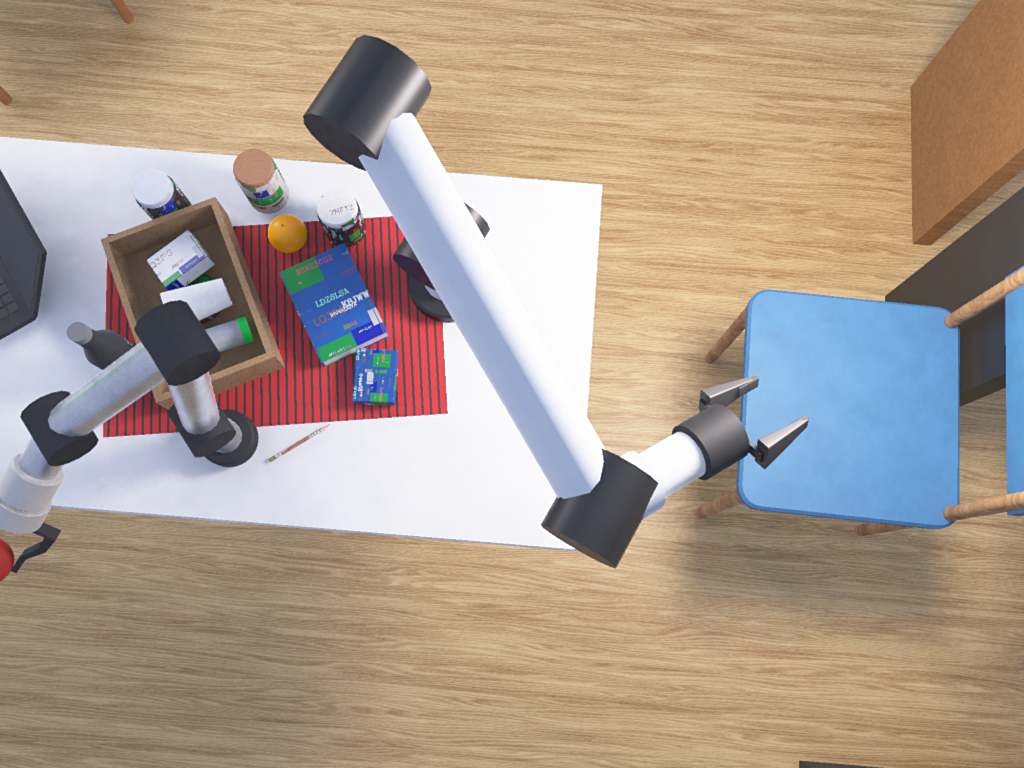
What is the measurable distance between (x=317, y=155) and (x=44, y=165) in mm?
849

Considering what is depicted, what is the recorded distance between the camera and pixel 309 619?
218.1 centimetres

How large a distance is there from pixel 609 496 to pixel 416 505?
514 mm

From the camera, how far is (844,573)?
7.260ft

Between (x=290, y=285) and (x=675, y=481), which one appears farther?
(x=290, y=285)

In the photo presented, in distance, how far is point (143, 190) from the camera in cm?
154.9

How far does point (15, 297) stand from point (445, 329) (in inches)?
28.96

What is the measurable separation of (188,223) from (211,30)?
1.144 meters

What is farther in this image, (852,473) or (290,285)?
(852,473)

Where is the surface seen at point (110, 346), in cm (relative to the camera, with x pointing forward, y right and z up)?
(143.9, -61.2, 5.7)

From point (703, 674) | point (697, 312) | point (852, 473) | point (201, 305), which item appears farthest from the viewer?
point (697, 312)

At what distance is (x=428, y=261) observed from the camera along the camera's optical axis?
1105 mm

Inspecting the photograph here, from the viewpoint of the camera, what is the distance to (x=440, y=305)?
5.216ft

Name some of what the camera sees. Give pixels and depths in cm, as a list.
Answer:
- box [375, 377]: 156.9 cm

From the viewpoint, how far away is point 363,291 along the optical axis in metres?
1.600

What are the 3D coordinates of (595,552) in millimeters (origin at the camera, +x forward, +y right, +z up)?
(1111, 98, -198)

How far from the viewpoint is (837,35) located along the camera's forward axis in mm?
2522

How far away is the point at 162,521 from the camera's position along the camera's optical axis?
2.227 metres
